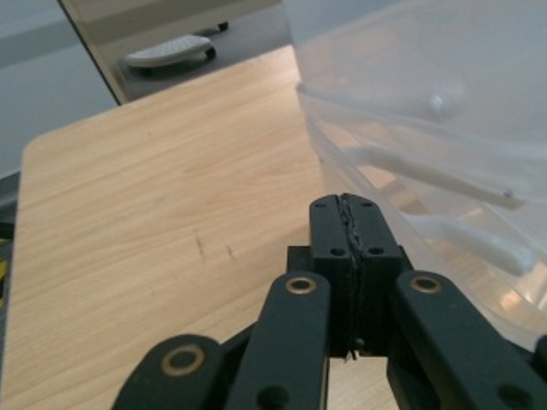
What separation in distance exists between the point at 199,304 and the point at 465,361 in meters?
0.263

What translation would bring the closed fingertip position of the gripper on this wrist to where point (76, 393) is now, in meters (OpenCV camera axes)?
(-0.154, 0.123, 0.153)

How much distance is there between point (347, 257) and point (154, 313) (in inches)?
9.94

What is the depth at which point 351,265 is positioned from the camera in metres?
0.080

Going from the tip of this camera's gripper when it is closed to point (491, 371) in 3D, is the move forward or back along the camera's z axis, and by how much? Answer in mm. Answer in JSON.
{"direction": "back", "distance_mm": 63}

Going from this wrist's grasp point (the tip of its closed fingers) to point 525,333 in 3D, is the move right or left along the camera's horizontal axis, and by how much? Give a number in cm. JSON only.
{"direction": "right", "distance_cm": 13.4}

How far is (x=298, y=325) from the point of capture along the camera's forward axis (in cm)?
6.2

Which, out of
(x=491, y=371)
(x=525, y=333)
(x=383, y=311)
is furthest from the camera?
(x=525, y=333)

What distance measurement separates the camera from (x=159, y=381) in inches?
2.15

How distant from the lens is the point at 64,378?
0.275m

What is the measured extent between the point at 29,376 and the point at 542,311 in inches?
14.06

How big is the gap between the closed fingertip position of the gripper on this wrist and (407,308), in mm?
48

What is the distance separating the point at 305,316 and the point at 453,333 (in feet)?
0.080

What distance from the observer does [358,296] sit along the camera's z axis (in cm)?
8.1

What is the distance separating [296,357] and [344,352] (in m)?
0.032

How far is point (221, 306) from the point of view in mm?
289

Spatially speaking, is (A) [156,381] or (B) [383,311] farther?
(B) [383,311]

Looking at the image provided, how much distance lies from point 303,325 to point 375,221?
1.65 inches

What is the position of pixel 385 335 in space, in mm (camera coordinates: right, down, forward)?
(25, 29, 81)

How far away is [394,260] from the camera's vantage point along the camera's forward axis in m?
0.079

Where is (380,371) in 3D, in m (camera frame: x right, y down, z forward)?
(0.069, 0.107, 0.233)

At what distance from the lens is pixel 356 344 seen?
0.083 meters

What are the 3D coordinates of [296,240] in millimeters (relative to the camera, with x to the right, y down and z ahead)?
(20, 30, 314)

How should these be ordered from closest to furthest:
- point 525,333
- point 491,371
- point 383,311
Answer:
point 491,371, point 383,311, point 525,333

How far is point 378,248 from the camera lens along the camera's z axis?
0.082m

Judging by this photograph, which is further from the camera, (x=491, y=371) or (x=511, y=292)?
(x=511, y=292)

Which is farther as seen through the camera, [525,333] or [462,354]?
[525,333]
